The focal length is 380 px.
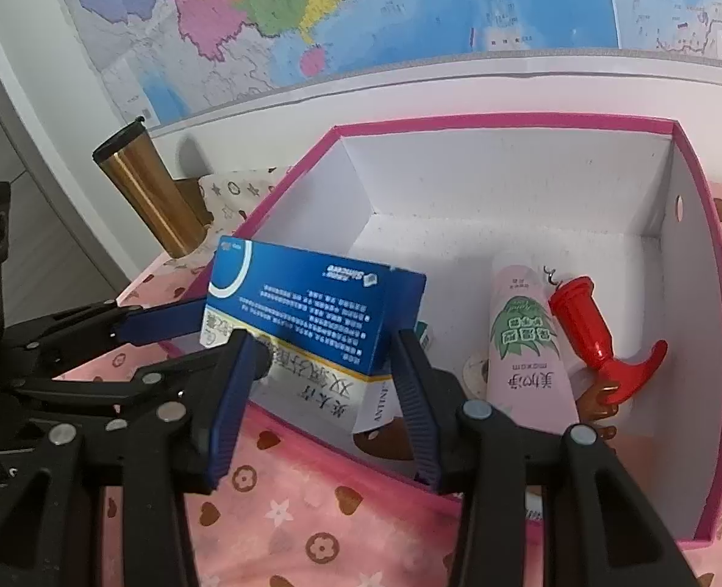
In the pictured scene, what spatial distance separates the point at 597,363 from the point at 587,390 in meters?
0.03

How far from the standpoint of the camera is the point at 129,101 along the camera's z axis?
0.51 metres

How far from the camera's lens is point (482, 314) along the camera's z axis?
0.869ft

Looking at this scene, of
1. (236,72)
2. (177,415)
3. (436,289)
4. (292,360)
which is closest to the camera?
(177,415)

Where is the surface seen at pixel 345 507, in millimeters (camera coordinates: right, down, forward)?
(-6, 131, 203)

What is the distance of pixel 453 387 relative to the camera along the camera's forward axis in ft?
0.31

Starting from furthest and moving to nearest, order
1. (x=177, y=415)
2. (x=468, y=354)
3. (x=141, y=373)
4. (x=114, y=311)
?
(x=468, y=354)
(x=114, y=311)
(x=141, y=373)
(x=177, y=415)

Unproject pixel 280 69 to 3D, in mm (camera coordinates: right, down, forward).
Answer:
(-79, -230, 332)

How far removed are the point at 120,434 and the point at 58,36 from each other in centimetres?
89.3

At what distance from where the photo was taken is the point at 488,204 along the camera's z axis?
12.06 inches

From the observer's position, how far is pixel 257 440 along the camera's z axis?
255 mm

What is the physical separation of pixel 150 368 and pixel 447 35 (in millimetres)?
293

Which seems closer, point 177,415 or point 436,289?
point 177,415

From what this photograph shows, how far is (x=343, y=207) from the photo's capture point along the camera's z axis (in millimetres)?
346

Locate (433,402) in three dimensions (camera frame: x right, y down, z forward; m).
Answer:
(0.018, 0.026, 0.087)

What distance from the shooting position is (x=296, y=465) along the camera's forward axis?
233mm

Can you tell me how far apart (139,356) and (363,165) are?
0.31 metres

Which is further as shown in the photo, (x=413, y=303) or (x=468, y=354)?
(x=468, y=354)

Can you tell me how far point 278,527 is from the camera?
0.21m

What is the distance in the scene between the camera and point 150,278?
461 mm

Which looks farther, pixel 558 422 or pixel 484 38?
pixel 484 38

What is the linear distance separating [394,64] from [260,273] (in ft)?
0.77

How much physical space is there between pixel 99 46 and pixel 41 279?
1.01 metres
